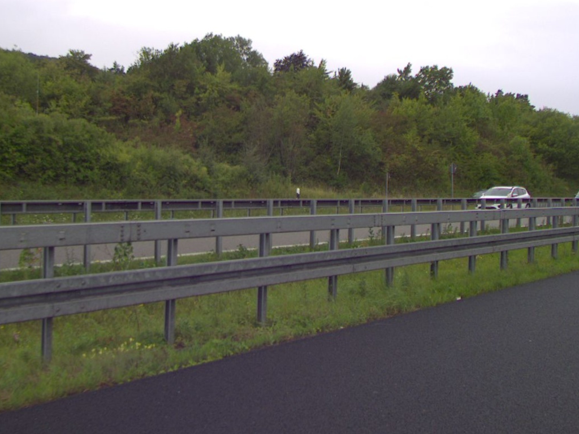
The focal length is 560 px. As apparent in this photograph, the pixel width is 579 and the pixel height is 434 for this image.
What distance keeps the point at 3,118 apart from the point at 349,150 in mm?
40878

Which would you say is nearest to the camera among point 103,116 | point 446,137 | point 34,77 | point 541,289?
point 541,289

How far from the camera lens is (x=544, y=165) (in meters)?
76.6

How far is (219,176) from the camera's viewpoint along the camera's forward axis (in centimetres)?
2724

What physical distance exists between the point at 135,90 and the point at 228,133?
10.5 m

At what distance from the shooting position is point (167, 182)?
24899 mm

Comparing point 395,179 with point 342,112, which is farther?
point 395,179

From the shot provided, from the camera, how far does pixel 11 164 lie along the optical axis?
20.2 meters

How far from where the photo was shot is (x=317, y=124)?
62154 mm

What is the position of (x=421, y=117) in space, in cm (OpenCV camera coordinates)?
(1551, -1151, 6849)

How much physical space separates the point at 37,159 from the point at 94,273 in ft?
48.7

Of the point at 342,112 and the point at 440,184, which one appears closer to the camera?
the point at 342,112

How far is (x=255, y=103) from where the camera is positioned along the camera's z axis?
5335 cm

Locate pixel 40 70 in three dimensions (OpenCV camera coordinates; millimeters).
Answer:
(-25349, -14400, 54248)

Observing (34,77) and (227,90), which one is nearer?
(34,77)

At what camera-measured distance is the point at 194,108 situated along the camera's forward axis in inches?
2274

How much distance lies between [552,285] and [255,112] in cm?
4584

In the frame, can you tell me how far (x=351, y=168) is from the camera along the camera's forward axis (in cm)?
5924

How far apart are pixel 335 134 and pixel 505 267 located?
150 feet

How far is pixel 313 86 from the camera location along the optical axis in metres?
65.7

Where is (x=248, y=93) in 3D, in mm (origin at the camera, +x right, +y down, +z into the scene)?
(-4459, -12861, 60071)

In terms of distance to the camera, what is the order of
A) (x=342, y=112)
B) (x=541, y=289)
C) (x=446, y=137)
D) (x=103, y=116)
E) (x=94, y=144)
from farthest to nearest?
(x=446, y=137) > (x=342, y=112) > (x=103, y=116) > (x=94, y=144) > (x=541, y=289)

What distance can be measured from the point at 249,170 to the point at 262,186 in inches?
41.6
